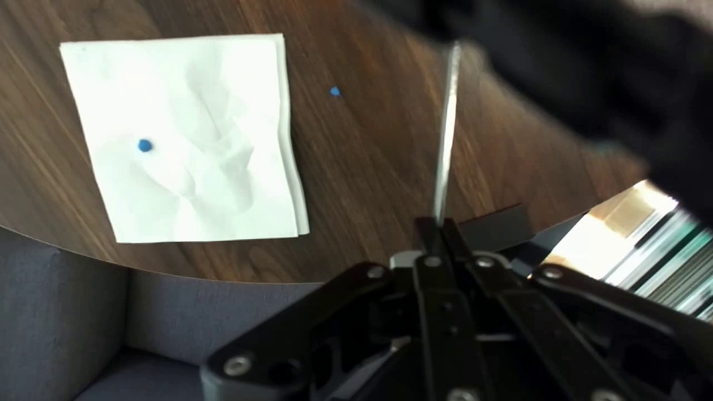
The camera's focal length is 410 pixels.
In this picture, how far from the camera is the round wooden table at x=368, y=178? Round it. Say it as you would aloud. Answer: Twenty-five centimetres.
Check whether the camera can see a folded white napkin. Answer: Yes.
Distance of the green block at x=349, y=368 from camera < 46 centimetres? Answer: Not visible.
